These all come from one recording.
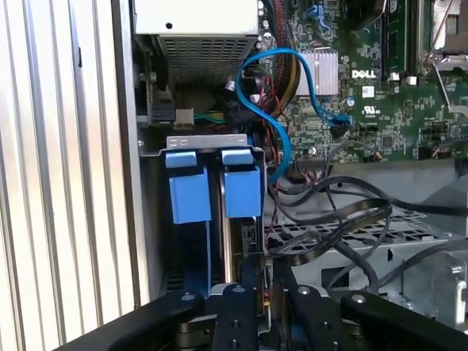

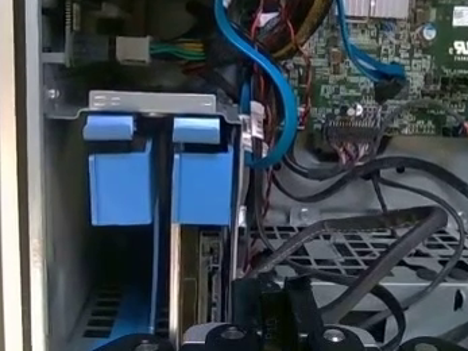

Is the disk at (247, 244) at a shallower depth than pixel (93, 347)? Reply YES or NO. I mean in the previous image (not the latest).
NO
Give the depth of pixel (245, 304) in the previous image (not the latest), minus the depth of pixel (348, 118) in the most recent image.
-22.9 centimeters
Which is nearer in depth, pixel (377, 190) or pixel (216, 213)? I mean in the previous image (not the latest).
pixel (216, 213)
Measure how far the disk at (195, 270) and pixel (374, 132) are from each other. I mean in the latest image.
about 17.1 centimeters
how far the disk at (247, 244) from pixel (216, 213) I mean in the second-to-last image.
about 2.6 centimeters
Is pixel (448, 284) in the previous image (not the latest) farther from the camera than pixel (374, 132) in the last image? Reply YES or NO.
NO
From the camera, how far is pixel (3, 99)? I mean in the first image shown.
about 28.9 centimeters
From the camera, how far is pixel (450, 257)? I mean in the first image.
about 20.8 centimeters
